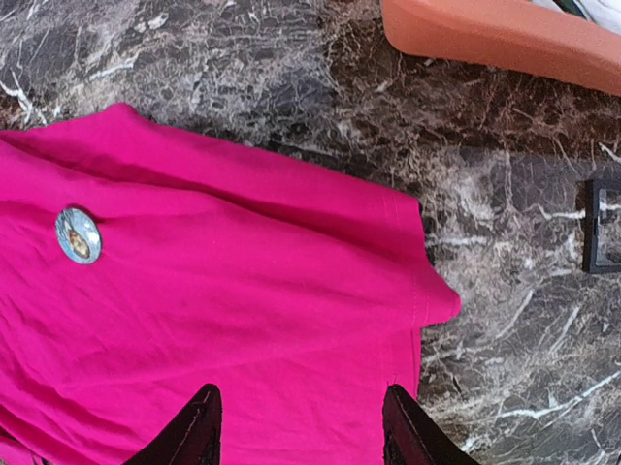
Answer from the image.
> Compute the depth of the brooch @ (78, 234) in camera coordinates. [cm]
20.4 cm from the camera.
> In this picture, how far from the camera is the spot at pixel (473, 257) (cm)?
Estimated at 19.3 cm.
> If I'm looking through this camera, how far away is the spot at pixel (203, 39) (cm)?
It's 19.5 cm away.
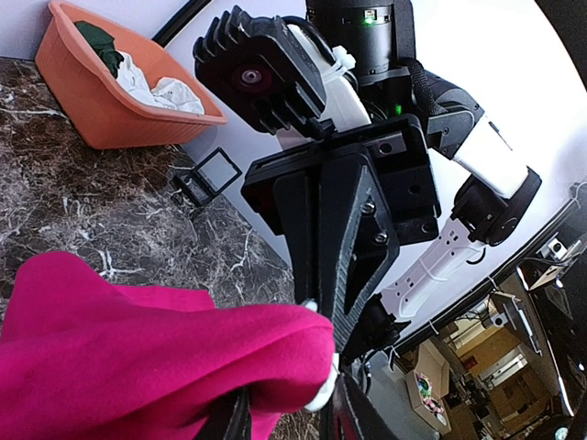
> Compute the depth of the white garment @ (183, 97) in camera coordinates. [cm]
63.1 cm from the camera.
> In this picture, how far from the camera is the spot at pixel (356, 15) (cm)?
Estimated at 15.5 cm.
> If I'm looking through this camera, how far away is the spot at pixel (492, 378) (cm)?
It's 365.0 cm away.
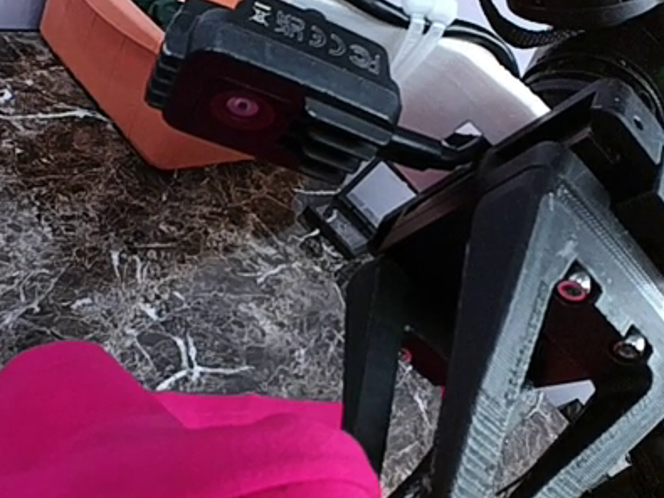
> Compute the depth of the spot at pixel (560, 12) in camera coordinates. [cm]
15.9 cm from the camera.
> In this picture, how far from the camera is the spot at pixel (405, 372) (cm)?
Estimated at 49.2 cm.
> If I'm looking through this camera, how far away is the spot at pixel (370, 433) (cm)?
It's 13.6 cm away.
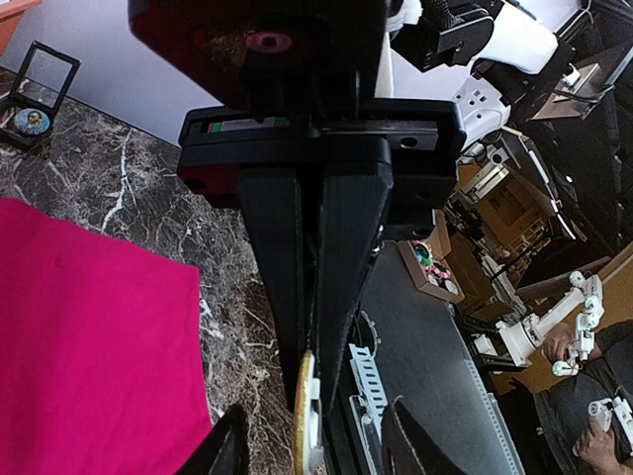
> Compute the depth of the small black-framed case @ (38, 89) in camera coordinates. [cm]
29.2 cm from the camera.
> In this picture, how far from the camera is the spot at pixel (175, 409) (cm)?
Estimated at 21.9 cm.
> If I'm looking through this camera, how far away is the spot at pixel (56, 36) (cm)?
It's 33.7 cm away.
